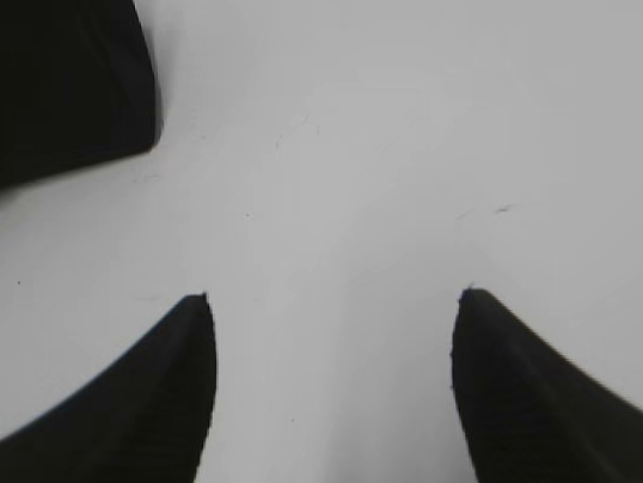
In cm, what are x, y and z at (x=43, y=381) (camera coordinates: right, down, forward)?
(-15.9, 8.0, 34.8)

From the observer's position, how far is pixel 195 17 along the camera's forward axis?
516 mm

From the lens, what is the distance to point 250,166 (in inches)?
16.56

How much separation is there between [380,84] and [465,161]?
0.324 feet

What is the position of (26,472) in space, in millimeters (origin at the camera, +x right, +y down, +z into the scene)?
(-32, 25, 66)

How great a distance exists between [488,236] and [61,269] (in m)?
0.275

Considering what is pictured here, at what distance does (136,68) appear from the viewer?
0.435 m

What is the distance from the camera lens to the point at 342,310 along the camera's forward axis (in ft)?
1.165

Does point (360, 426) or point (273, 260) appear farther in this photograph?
point (273, 260)

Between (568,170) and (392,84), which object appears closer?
(568,170)

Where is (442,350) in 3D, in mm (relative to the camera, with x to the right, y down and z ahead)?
(70, 63, 337)

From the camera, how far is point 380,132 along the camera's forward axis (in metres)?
0.427

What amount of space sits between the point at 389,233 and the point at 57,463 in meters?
0.323

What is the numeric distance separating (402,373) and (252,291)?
0.104 metres

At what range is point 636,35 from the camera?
0.460 meters

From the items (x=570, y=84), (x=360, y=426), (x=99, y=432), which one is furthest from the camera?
(x=570, y=84)

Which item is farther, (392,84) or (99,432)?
(392,84)

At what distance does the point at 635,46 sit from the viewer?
1.488 feet

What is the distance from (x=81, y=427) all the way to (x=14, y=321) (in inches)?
13.22

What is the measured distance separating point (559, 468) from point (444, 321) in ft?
0.910

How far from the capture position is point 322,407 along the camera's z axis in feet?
1.070

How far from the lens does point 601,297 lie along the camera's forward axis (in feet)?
1.134

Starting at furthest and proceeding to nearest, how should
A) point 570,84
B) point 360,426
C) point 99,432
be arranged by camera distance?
point 570,84 > point 360,426 > point 99,432
